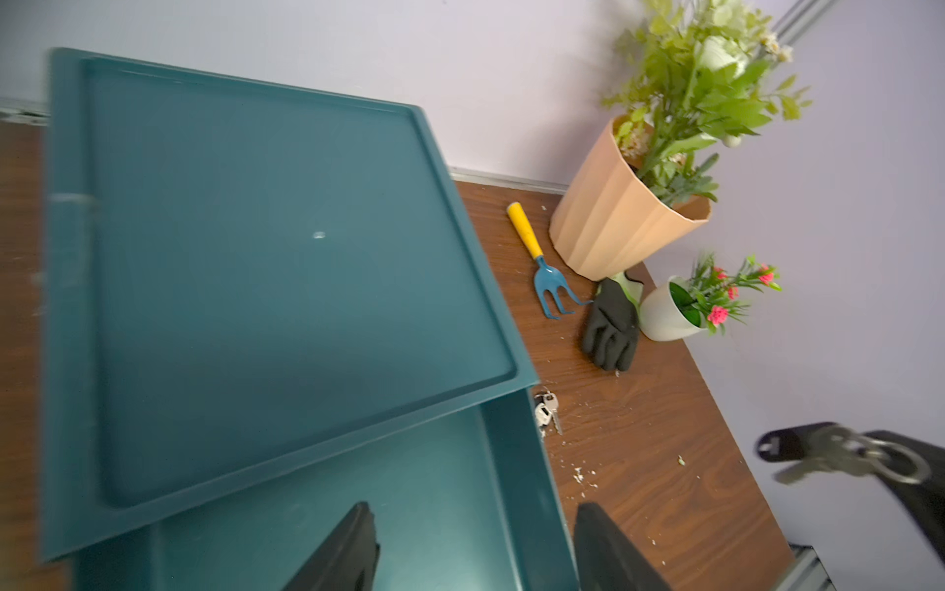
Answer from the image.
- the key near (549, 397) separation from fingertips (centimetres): 38.0
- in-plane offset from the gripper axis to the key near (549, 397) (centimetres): right: 10.5, down: 20.6
